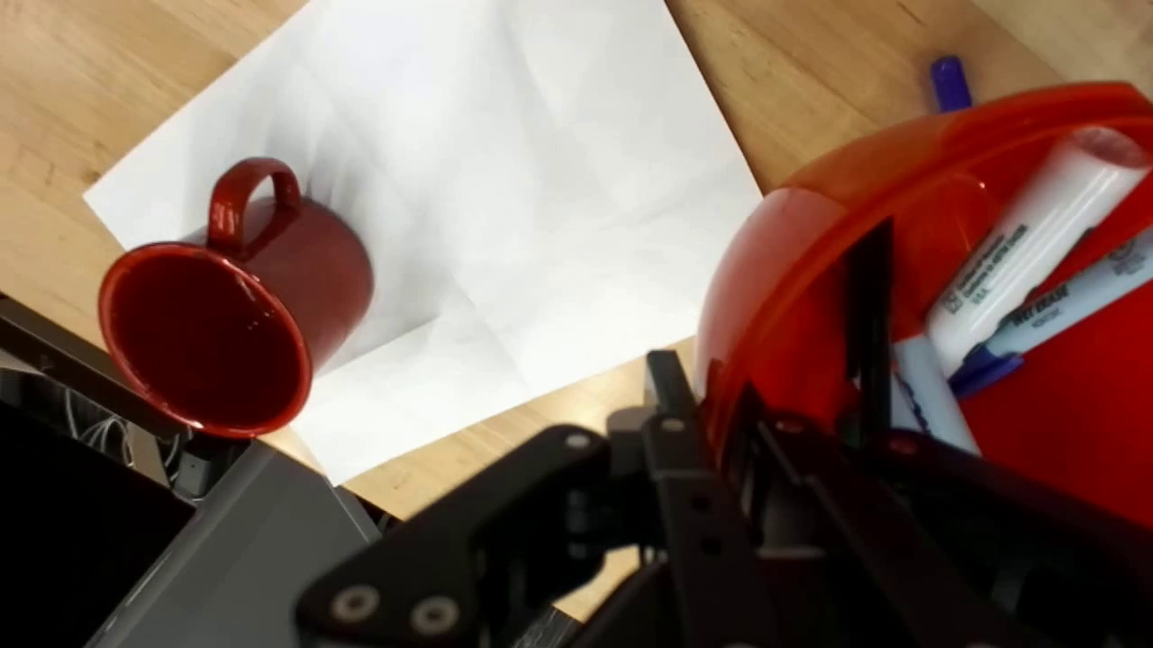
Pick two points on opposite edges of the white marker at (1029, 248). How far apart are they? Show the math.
Physical span ≈ 1.5 cm
Edge pixels: (1000, 219), (1052, 270)
Span in the image = √((1052 − 1000)² + (270 − 219)²) = 73 px
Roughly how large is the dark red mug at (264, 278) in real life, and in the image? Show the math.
Physical span ≈ 11.3 cm
Edge pixels: (146, 397), (331, 212)
Span in the image = √((331 − 146)² + (397 − 212)²) = 262 px
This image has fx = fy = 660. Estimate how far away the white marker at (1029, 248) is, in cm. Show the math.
Depth = focal length × physical span / span in the image = 660 × 1.5 / 73 = 13.6 cm
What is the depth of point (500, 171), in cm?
29.8
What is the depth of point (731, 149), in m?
0.28
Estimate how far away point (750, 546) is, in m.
0.09
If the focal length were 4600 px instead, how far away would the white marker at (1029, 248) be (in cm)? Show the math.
Depth = focal length × physical span / span in the image = 4600 × 1.5 / 73 = 94.5 cm
